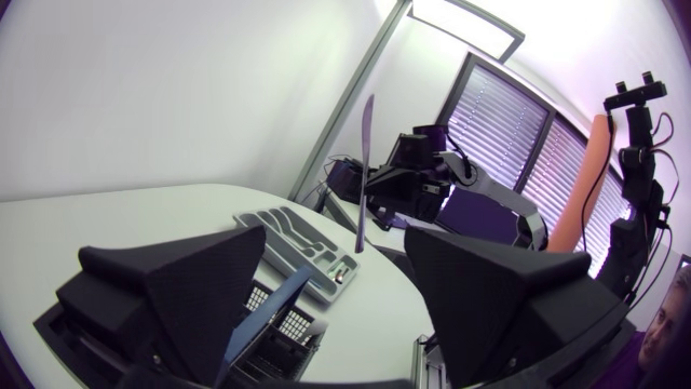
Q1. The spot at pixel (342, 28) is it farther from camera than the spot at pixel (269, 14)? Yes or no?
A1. yes

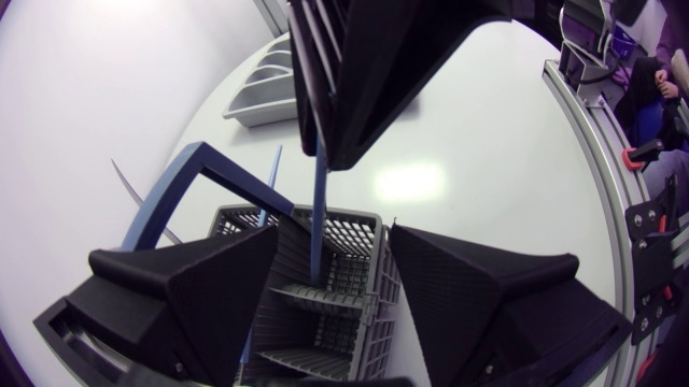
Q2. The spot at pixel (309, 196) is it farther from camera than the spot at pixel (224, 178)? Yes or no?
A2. yes

